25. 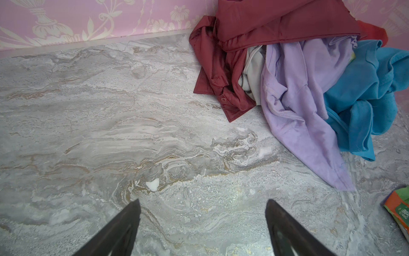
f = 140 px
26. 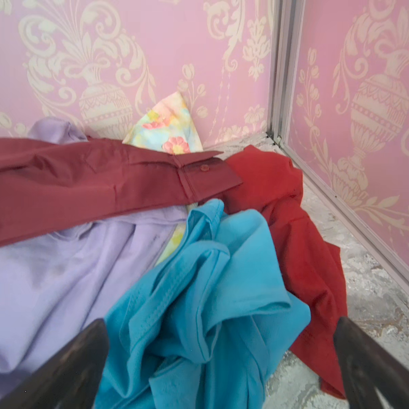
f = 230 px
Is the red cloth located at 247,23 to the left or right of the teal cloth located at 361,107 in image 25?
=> Left.
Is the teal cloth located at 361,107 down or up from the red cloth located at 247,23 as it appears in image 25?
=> Down.
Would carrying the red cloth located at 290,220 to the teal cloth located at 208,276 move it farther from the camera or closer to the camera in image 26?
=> Closer.
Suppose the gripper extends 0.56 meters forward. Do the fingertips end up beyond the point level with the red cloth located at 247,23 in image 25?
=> Yes.
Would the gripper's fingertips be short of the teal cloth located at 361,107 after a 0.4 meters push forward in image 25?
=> No.
